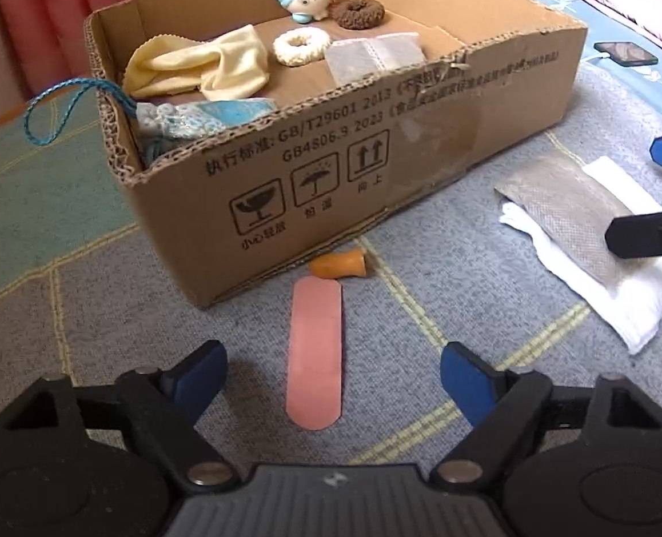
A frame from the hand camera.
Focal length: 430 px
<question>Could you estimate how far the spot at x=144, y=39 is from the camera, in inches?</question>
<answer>11.1 in</answer>
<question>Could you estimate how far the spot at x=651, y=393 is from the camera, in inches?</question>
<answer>5.6 in</answer>
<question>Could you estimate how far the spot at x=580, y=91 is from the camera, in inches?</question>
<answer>10.6 in</answer>
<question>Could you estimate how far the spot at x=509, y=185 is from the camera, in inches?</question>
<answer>7.6 in</answer>
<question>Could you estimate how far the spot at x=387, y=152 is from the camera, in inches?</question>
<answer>6.6 in</answer>
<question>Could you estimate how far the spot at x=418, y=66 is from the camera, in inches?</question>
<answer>5.7 in</answer>
